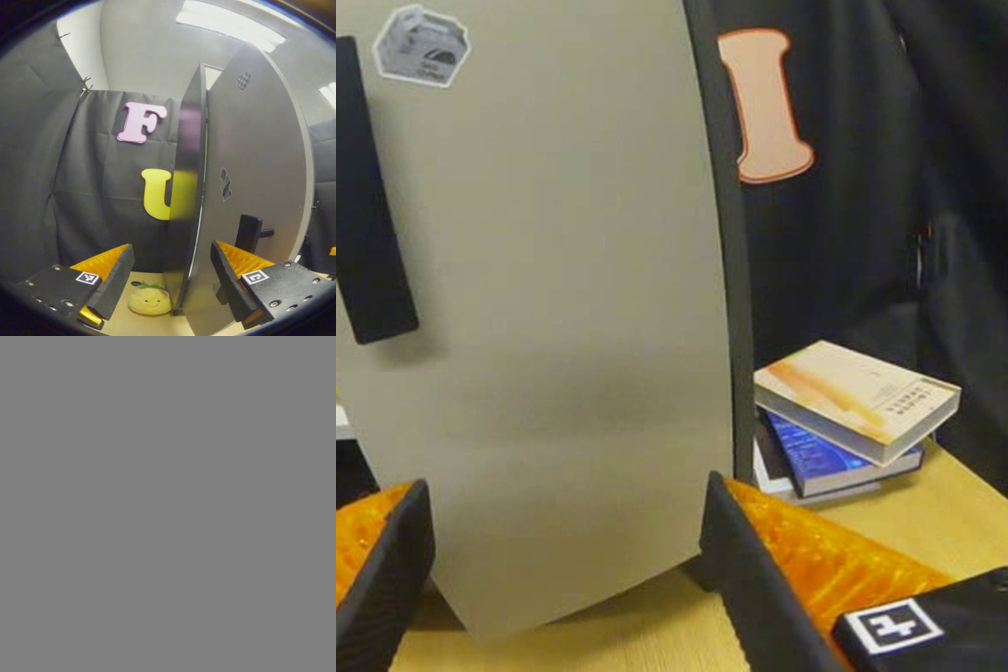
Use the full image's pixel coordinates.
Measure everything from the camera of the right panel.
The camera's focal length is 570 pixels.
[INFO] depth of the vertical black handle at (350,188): 19.6 centimetres
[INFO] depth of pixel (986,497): 61.1 centimetres
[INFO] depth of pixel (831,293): 104.1 centimetres
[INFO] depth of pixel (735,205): 32.5 centimetres
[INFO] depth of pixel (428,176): 22.9 centimetres
